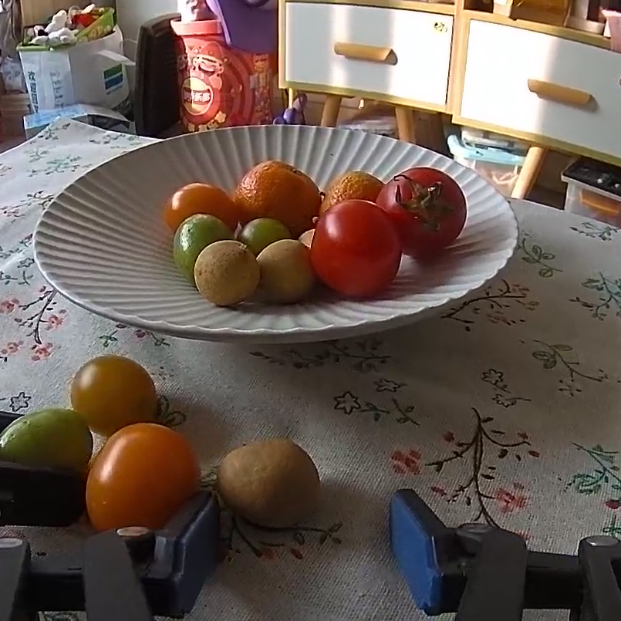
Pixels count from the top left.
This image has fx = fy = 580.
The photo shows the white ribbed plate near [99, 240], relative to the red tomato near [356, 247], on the left.
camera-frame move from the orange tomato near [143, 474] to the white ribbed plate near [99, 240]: 48 mm to the left, 86 mm up and 92 mm forward
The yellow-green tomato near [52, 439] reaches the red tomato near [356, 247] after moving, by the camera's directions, 93 mm to the right, 65 mm up and 44 mm forward.
